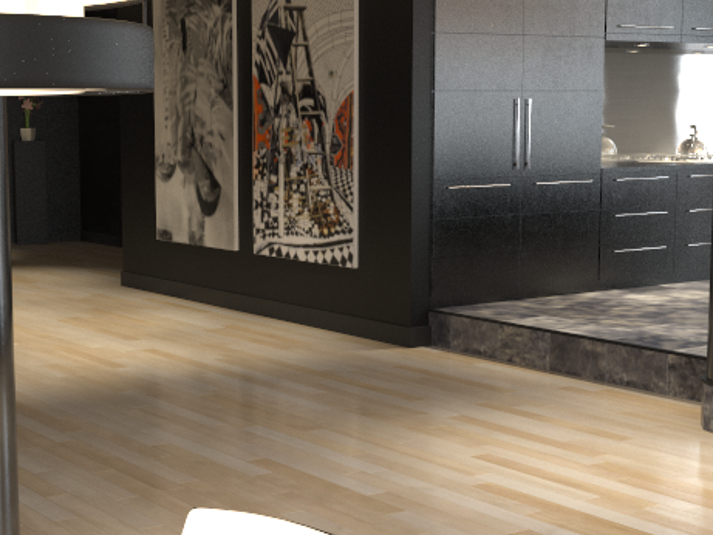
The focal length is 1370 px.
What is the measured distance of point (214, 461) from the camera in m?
5.50

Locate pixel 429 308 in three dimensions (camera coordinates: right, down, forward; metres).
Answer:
(0.43, 0.25, 8.34)

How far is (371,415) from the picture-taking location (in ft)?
21.0

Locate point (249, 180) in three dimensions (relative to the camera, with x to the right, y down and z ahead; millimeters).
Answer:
(-752, -613, 9576)

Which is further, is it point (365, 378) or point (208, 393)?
point (365, 378)

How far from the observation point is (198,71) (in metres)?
9.96

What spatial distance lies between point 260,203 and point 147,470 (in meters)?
4.26

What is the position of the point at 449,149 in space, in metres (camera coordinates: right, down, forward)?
(0.55, -0.71, 8.30)

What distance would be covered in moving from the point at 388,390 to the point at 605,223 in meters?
2.77

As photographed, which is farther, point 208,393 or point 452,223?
point 452,223

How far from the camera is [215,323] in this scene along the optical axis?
9177 millimetres

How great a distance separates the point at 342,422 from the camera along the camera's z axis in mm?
6232

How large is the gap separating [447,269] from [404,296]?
32 centimetres

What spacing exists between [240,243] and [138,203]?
1554 mm

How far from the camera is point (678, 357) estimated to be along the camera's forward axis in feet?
22.5

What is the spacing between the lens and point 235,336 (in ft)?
28.4

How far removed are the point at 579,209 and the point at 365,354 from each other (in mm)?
1905

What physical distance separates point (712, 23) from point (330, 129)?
111 inches

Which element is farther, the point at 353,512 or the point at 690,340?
the point at 690,340

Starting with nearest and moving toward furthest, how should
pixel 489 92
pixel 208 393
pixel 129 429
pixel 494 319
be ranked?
pixel 129 429
pixel 208 393
pixel 494 319
pixel 489 92

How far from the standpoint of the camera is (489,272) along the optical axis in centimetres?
858

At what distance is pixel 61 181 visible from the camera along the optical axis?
15.2m

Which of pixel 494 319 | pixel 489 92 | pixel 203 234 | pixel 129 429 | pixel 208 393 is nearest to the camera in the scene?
pixel 129 429
